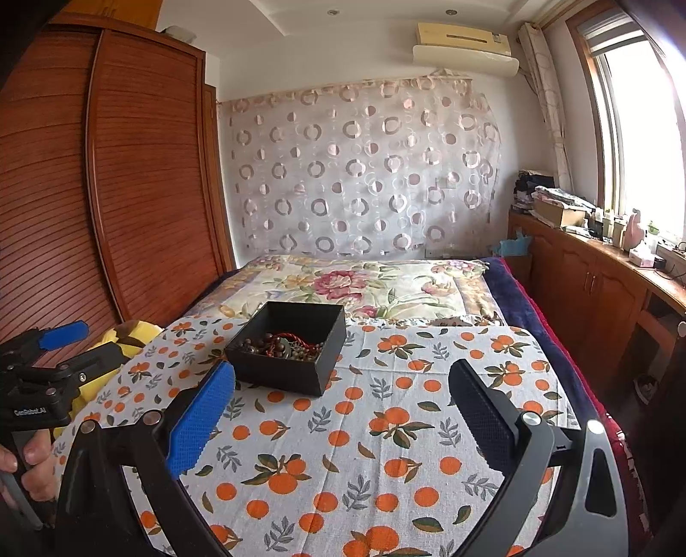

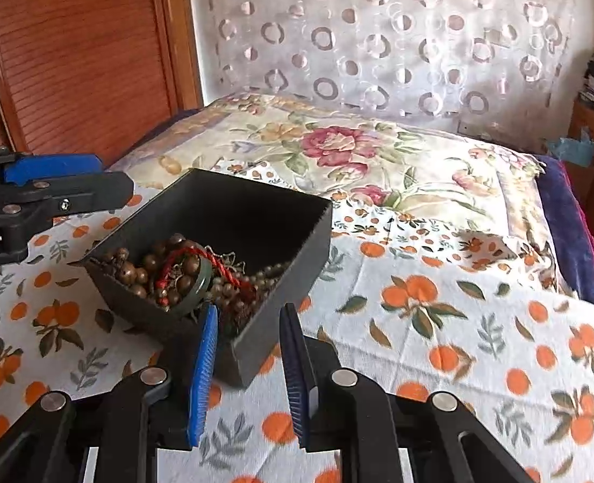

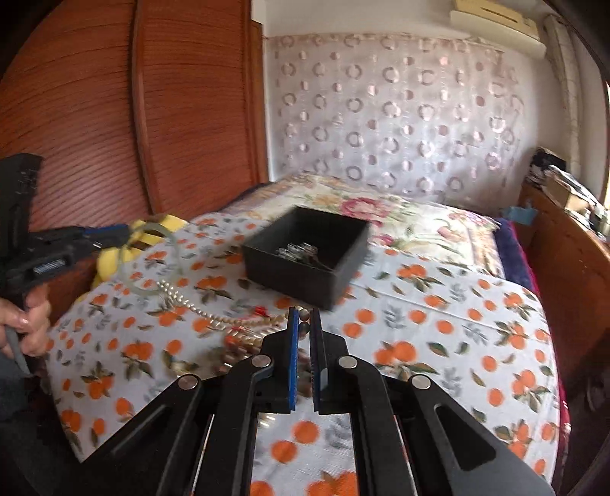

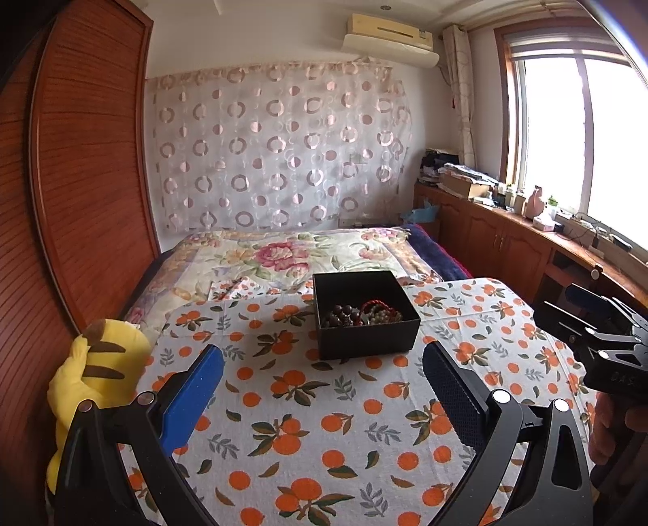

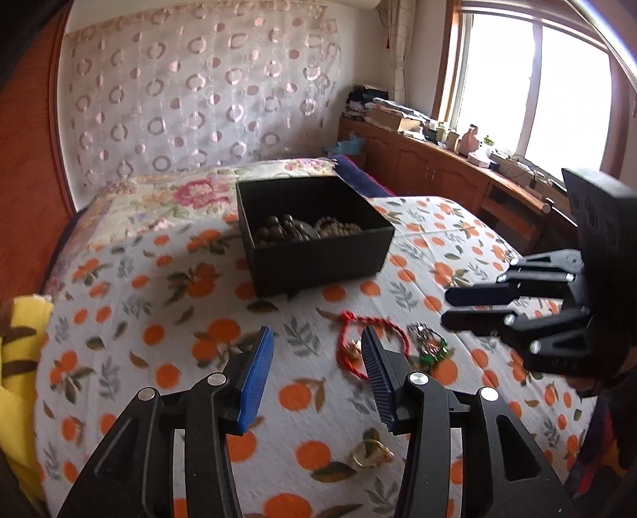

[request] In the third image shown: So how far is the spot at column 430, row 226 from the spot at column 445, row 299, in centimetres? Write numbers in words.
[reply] eighty-six centimetres
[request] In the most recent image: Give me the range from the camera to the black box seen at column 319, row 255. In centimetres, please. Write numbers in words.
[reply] twenty centimetres
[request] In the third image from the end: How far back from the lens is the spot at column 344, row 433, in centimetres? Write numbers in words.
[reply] fifteen centimetres
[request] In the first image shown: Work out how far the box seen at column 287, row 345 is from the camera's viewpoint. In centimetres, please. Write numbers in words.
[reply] thirty-five centimetres
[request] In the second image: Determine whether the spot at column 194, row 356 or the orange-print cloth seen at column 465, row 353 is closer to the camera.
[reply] the spot at column 194, row 356
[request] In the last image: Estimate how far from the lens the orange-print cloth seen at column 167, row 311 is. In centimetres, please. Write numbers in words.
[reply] eighteen centimetres
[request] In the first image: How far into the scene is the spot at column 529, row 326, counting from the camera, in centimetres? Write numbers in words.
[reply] seventy-eight centimetres
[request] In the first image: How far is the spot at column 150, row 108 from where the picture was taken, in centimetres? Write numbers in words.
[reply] seventy centimetres
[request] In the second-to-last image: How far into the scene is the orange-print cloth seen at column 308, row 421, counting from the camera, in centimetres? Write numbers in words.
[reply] twenty-three centimetres
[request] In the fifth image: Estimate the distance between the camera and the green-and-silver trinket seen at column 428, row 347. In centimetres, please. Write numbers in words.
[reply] nineteen centimetres
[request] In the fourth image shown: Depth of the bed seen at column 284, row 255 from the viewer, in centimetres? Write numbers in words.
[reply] one hundred twenty centimetres
